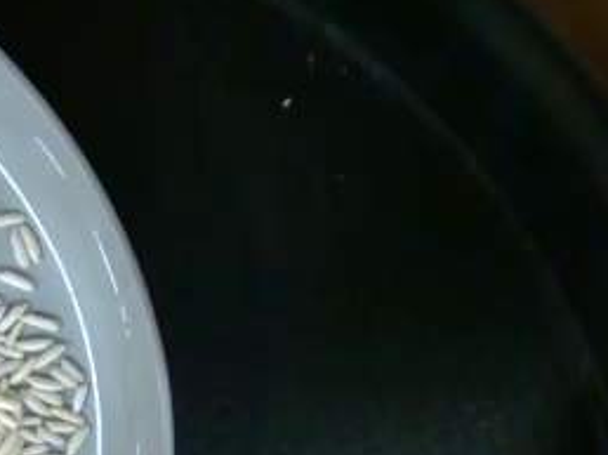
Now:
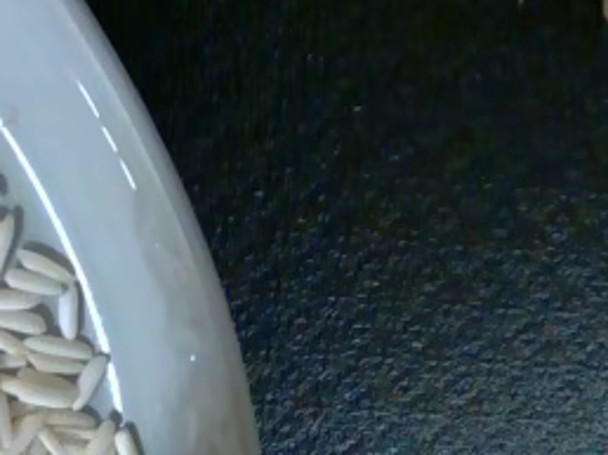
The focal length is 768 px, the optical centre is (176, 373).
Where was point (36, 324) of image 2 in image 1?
[63, 404]
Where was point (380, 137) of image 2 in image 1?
[263, 342]
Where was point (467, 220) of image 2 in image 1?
[303, 394]
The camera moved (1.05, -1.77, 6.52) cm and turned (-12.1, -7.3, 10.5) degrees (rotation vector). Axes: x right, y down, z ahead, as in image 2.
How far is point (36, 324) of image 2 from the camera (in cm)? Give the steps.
Same point in image 1: (63, 404)
Lens distortion: small
Without the rotation = (63, 404) rotated by (12.1, 7.3, -10.5) degrees = (153, 253)
Parallax in x = 153 − 36 = 117 px
Pixels from centre = 153 − 176 = -23 px
Depth = (focal length × move right − pixels from centre × move ahead) ÷ parallax = (768 × 1.05 − (-23) × 6.52) ÷ 117 = (806.4 − (-149.96)) ÷ 117 = 956.36 ÷ 117 = 8.2 cm
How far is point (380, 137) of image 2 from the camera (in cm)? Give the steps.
Same point in image 1: (263, 342)
Lens distortion: small
Without the rotation = (263, 342) rotated by (12.1, 7.3, -10.5) degrees = (346, 148)
Parallax in x = 346 − 380 = -34 px
Pixels from centre = 346 − 176 = 170 px
Depth = (focal length × move right − pixels from centre × move ahead) ÷ parallax = (768 × 1.05 − 170 × 6.52) ÷ (-34) = (806.4 − 1108.4) ÷ (-34) = -302 ÷ (-34) = 8.9 cm
